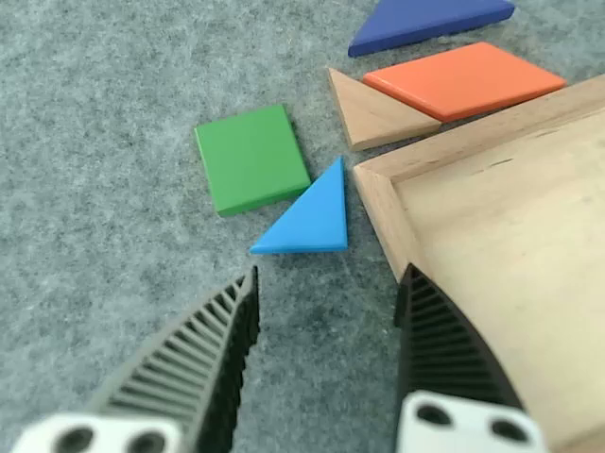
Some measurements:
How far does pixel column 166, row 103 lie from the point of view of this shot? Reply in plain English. It's about 15.2 cm away.
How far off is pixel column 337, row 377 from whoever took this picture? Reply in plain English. 13.4 cm from the camera.
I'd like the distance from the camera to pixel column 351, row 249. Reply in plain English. Roughly 14.2 cm from the viewpoint.
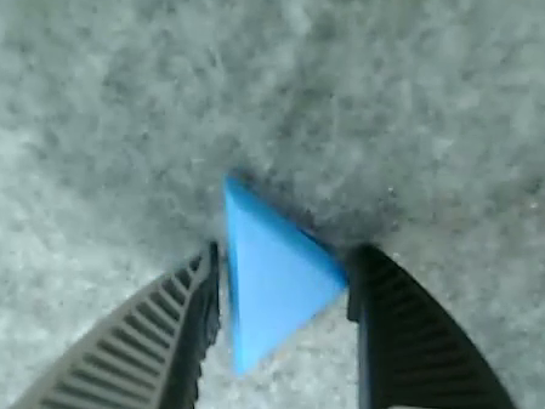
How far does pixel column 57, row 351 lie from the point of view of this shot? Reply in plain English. It's about 12.1 cm away.
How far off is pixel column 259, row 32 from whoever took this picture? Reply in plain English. 8.9 cm from the camera.
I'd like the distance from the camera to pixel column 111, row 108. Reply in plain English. Roughly 9.3 cm from the viewpoint.
